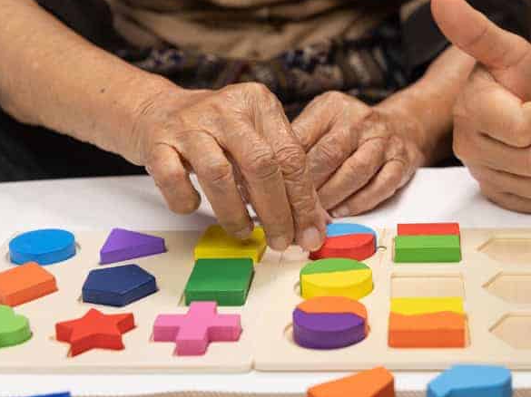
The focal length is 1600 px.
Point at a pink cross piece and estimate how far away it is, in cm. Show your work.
Position in the image: (196, 328)
Edges: (152, 333), (239, 324)
Apparent span = √((239 − 152)² + (333 − 324)²) = 87 px
True span ≈ 5.4 cm
Distance from the camera = focal length × true span / apparent span = 1600 × 5.4 / 87 = 99.3 cm
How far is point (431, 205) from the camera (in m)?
1.225
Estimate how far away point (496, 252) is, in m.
1.113
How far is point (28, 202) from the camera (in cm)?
123.8
